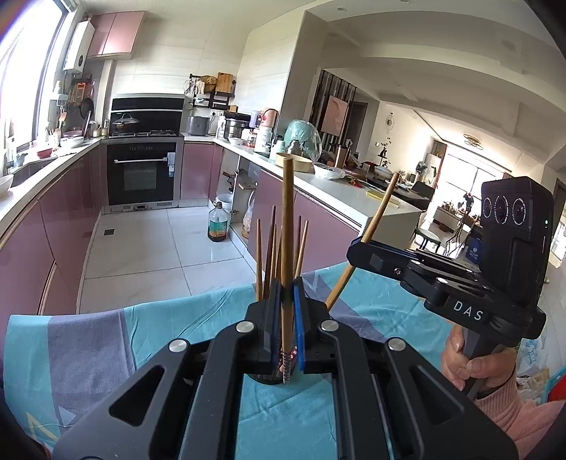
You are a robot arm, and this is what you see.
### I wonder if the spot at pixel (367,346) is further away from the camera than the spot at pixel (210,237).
Nope.

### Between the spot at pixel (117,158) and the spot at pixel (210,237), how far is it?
1.27 m.

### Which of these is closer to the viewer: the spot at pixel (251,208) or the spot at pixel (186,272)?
The spot at pixel (186,272).

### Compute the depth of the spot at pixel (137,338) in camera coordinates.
0.25 m.

